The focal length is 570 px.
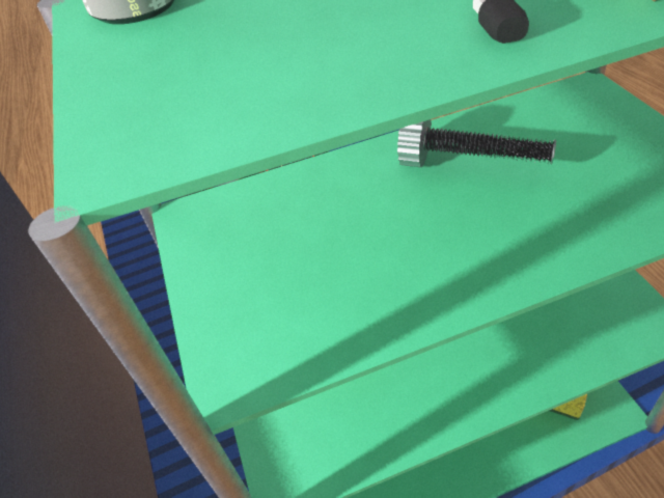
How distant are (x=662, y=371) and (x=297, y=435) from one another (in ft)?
1.59

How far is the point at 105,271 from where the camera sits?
0.739 ft

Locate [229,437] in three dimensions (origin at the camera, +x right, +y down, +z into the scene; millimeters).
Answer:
(-128, 236, 715)

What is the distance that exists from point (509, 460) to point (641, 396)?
18.9 cm

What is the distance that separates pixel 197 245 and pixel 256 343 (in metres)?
0.11

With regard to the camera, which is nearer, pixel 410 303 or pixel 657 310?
pixel 410 303

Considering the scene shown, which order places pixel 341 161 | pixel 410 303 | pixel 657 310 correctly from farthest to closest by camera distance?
1. pixel 657 310
2. pixel 341 161
3. pixel 410 303

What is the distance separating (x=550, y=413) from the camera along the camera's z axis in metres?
0.68

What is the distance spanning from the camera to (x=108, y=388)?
1.09 meters

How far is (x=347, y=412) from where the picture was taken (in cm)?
52.2

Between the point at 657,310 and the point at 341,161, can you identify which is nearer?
the point at 341,161

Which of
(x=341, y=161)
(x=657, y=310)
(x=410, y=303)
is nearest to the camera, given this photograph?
(x=410, y=303)

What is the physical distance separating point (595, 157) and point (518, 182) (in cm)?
7.2

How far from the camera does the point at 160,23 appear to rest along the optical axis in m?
0.32

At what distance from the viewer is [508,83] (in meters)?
0.24

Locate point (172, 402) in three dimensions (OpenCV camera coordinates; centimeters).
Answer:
(-8.1, 7.8, 29.0)

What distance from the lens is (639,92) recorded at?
242.8cm

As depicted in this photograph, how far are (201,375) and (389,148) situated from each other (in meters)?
0.26

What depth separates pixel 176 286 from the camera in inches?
16.47

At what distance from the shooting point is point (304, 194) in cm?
47.3

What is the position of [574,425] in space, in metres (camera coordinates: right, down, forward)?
(0.288, 0.210, 0.662)

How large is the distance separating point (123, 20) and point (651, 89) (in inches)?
104.90
